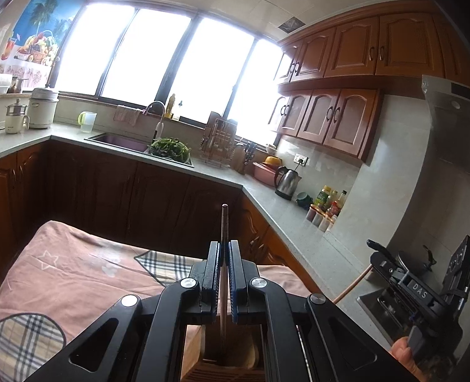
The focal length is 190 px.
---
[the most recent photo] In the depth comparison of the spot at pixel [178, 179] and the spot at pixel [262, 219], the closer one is the spot at pixel [262, 219].
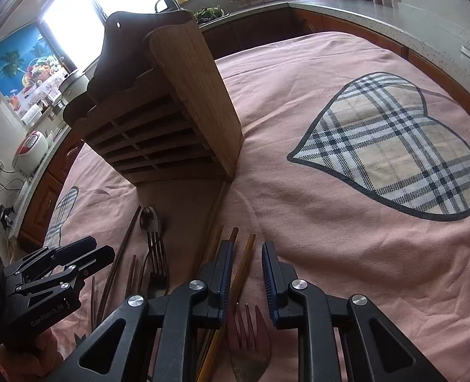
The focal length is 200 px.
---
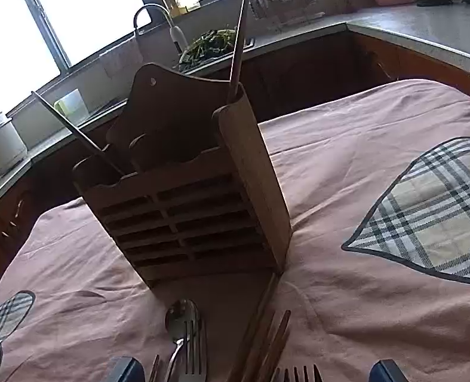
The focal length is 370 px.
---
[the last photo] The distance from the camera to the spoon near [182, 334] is 26.6 centimeters.
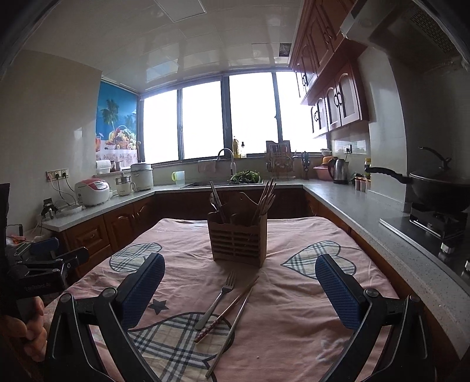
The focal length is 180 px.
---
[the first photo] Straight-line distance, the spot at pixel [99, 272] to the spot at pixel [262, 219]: 82.7 centimeters.
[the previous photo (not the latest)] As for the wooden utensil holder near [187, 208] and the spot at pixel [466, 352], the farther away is the wooden utensil holder near [187, 208].
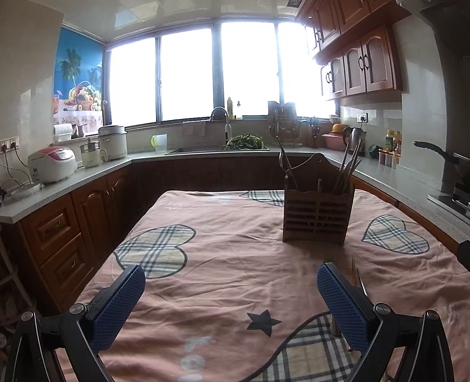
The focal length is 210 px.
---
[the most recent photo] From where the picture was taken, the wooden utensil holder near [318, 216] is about 40.6 centimeters away.
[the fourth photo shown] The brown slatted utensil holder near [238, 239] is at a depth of 45.7 centimeters.
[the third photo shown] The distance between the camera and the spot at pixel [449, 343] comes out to 17.2 centimeters.
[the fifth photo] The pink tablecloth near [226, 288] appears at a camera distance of 30.0 centimeters.
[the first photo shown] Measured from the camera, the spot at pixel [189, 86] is 164.4 centimeters away.
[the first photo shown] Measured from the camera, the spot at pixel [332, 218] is 104.2 centimeters away.
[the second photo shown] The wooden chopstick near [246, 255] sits 13.4 centimeters from the camera.
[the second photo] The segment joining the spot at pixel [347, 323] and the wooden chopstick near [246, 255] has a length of 8.6 centimeters.
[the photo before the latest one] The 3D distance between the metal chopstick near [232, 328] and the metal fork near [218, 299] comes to 8.9 centimeters.
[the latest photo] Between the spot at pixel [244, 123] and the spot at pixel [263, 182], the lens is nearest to the spot at pixel [263, 182].
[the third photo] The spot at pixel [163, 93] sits 30.2 centimeters from the camera.
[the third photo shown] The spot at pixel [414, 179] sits 32.2 centimeters from the camera.
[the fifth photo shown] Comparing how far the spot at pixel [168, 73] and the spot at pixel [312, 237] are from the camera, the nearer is the spot at pixel [312, 237].
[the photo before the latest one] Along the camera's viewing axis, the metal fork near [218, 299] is 33.5 centimeters out.
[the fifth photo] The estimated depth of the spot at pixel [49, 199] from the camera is 68.3 centimeters.
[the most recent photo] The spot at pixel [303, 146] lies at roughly 183.7 centimeters from the camera.
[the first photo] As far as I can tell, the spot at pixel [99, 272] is 31.1 centimeters from the camera.
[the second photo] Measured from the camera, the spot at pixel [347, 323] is 5.5 centimeters away.
